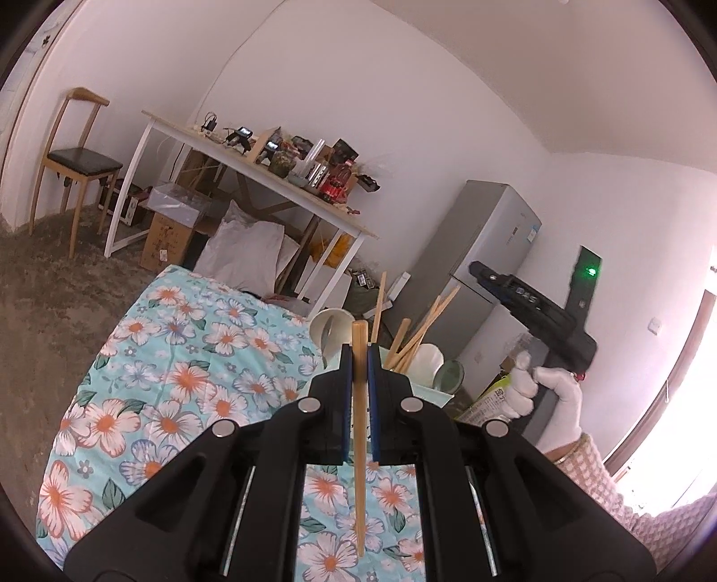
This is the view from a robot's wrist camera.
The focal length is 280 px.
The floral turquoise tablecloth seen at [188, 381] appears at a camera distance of 263 mm.
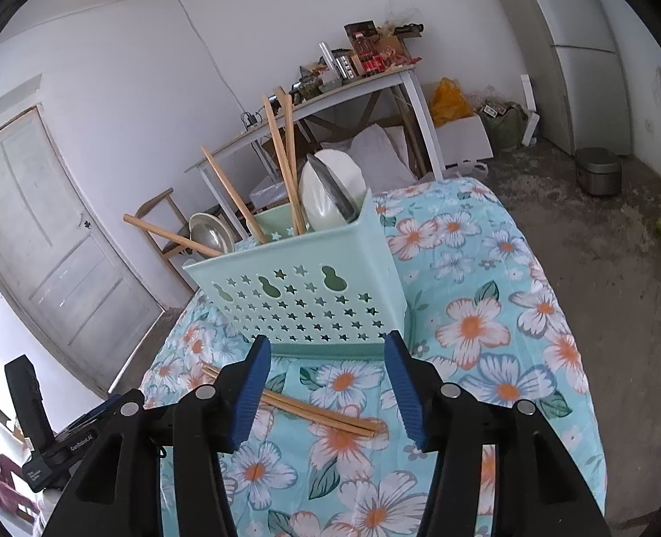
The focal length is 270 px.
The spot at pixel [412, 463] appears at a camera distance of 150 mm.
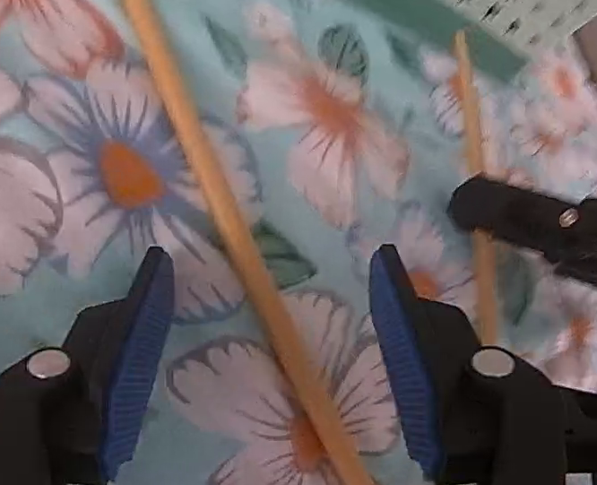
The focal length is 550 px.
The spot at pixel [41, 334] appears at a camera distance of 104 mm.
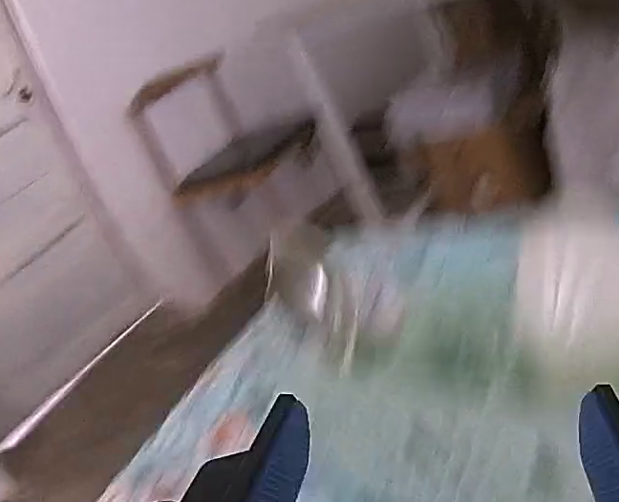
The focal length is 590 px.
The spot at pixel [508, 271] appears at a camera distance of 445 mm.
